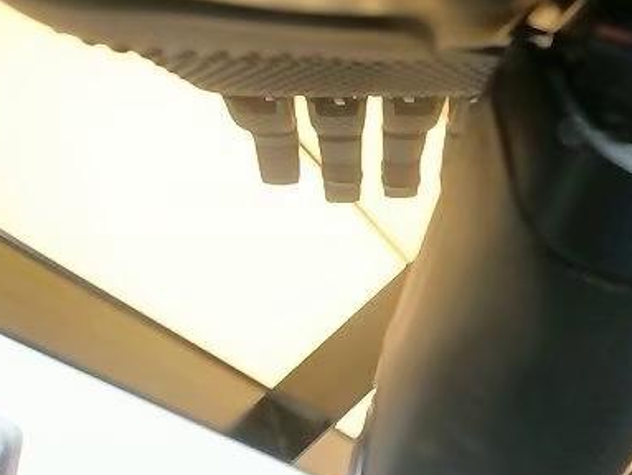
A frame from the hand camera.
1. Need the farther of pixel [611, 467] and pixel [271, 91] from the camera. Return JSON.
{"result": "pixel [271, 91]"}
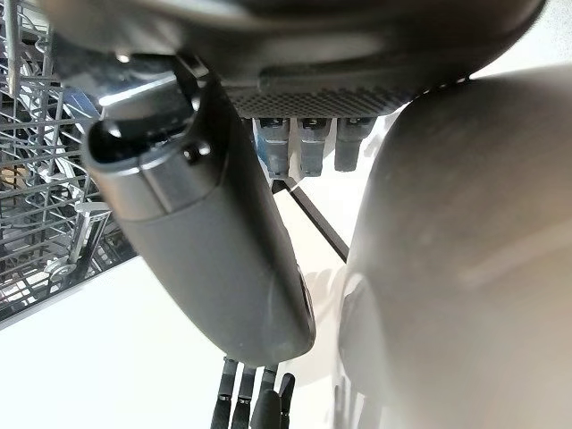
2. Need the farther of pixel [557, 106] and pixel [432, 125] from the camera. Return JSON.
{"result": "pixel [432, 125]"}
